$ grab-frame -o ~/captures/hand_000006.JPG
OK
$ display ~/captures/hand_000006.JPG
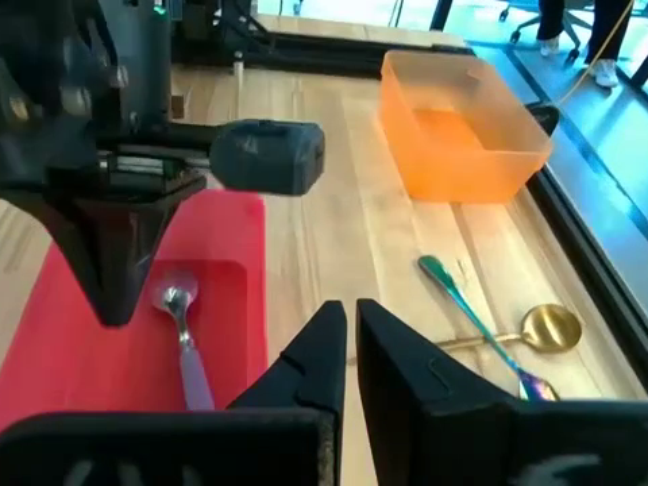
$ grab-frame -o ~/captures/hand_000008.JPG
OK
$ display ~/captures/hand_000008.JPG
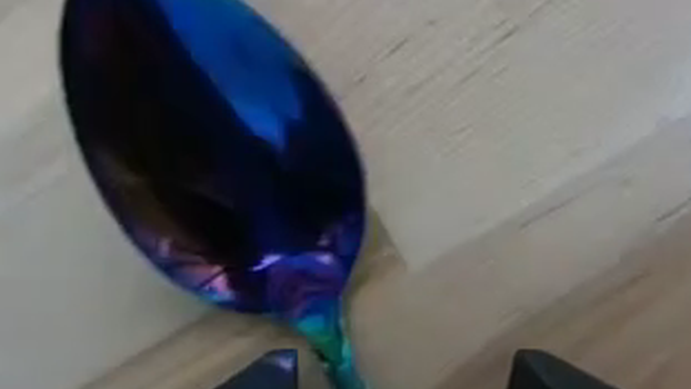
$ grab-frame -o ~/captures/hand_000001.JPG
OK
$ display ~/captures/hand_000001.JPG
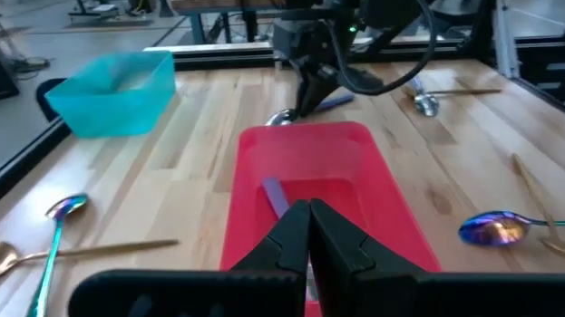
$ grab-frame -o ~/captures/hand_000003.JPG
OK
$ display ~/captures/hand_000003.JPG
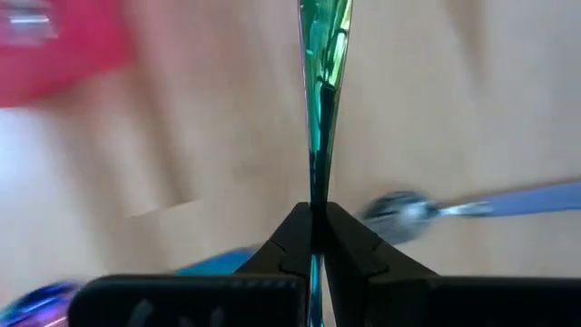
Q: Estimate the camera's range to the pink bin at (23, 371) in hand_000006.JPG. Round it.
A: 0.22 meters.
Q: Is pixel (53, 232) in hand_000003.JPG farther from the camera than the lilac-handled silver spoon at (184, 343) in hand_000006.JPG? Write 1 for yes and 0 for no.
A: 0
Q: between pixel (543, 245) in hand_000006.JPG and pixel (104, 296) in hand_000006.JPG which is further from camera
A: Pixel (543, 245) in hand_000006.JPG.
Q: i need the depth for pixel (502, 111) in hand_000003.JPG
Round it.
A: 0.18 meters.
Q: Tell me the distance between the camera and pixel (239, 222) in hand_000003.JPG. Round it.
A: 0.20 meters.
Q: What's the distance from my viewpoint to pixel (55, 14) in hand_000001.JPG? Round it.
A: 4.98 meters.
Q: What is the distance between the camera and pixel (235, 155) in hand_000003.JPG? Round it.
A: 0.20 meters.
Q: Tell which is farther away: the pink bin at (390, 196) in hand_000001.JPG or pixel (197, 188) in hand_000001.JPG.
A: Pixel (197, 188) in hand_000001.JPG.
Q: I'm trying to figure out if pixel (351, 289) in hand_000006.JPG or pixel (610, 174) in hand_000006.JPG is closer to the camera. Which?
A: Pixel (351, 289) in hand_000006.JPG.
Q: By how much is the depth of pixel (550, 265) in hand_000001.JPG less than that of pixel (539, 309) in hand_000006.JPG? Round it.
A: 0.11 meters.
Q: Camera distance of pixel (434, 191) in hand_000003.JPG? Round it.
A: 0.19 meters.
